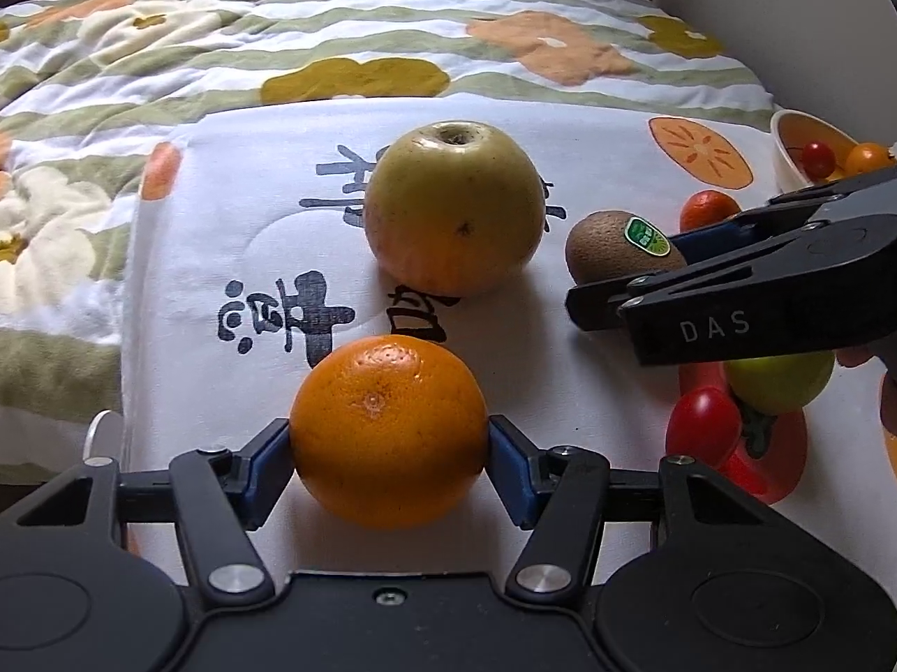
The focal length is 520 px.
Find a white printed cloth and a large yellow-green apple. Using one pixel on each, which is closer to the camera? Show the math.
White printed cloth: at (274, 217), depth: about 24.0 cm
Large yellow-green apple: at (454, 207), depth: about 17.9 cm
Depths: 17.9 < 24.0
Closer: large yellow-green apple
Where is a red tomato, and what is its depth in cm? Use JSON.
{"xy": [703, 426], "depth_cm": 16.2}
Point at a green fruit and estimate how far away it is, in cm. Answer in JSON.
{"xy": [779, 381], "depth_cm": 16.4}
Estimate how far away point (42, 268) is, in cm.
44.7
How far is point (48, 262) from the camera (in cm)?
45.2
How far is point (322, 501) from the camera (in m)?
0.13
